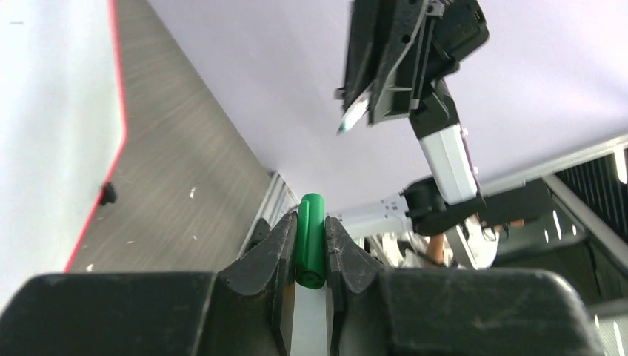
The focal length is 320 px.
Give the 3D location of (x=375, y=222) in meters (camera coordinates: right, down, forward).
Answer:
(0.116, 0.079, 0.596)

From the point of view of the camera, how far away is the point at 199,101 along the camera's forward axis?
737mm

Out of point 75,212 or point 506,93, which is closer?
point 75,212

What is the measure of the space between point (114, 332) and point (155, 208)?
540 millimetres

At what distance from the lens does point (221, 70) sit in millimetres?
795

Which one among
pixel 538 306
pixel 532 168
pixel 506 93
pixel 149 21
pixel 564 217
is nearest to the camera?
pixel 538 306

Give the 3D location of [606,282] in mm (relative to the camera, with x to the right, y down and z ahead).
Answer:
(3830, 1332, 4138)

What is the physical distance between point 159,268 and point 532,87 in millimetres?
857

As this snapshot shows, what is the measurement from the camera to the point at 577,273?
447.7 centimetres

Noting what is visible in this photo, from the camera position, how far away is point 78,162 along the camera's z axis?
33.1 centimetres

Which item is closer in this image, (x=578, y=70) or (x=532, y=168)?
(x=578, y=70)

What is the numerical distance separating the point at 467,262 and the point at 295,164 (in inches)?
28.52

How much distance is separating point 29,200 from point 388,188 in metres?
0.807

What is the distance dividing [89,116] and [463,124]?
0.773 meters

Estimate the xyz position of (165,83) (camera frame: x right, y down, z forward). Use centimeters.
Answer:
(-30.5, -19.8, 65.4)

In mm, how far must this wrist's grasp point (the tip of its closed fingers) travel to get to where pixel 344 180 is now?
786

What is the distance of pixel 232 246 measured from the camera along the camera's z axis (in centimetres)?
64.1

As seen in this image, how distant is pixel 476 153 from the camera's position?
84.0 centimetres

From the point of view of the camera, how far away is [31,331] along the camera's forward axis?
0.030 meters

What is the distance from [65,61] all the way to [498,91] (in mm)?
812

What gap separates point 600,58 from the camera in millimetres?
686

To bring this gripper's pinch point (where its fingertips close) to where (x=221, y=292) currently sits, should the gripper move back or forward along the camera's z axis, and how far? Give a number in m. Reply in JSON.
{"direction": "back", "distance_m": 0.109}

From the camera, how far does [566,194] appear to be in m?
4.587

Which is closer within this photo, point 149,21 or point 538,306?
point 538,306

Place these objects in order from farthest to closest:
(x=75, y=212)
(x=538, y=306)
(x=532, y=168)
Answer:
(x=532, y=168) → (x=75, y=212) → (x=538, y=306)

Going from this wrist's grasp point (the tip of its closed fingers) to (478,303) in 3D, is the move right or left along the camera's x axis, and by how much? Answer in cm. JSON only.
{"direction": "right", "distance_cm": 1.9}

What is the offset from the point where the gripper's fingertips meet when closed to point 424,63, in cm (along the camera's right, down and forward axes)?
(10.1, -12.2, 13.4)
